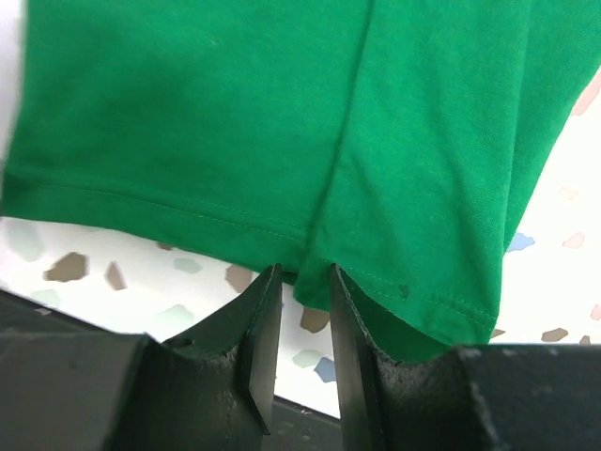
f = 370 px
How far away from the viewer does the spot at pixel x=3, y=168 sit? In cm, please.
13.1
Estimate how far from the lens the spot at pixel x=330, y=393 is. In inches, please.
7.4
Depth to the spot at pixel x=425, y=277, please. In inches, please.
6.2
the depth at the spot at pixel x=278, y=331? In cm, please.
13.5
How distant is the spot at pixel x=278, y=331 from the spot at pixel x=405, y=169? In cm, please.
7.8
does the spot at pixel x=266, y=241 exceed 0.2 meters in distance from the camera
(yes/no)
no
